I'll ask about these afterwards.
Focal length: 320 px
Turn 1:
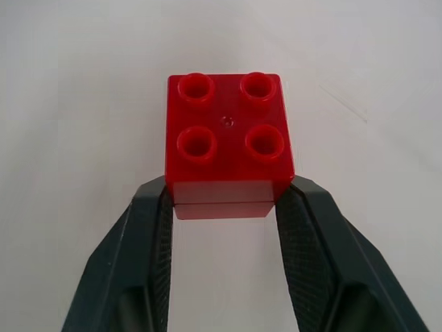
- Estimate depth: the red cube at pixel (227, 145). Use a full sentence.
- By my estimate, the red cube at pixel (227, 145) is 3.2 in from the camera.
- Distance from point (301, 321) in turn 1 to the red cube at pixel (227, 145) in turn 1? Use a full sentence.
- The distance from the red cube at pixel (227, 145) in turn 1 to point (301, 321) in turn 1 is 1.8 in.
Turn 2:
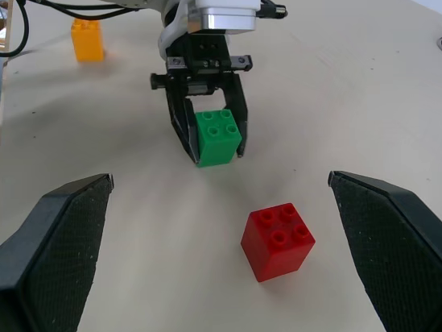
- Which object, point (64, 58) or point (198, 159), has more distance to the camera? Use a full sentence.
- Comparing point (198, 159) and point (64, 58), the more distant object is point (64, 58).
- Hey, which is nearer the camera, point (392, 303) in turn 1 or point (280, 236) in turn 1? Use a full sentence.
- Between point (392, 303) in turn 1 and point (280, 236) in turn 1, the one closer to the camera is point (392, 303) in turn 1.
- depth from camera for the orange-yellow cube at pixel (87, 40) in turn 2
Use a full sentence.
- The depth of the orange-yellow cube at pixel (87, 40) in turn 2 is 13.5 in.
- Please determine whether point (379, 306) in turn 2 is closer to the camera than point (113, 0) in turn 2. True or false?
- true
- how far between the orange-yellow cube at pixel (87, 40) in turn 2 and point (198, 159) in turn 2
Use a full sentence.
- The distance from the orange-yellow cube at pixel (87, 40) in turn 2 to point (198, 159) in turn 2 is 8.1 in.
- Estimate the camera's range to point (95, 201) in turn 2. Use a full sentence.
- The range from the camera to point (95, 201) in turn 2 is 3.4 in.
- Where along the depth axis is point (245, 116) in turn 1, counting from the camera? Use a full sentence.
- The camera is separated from point (245, 116) in turn 1 by 3.4 in.
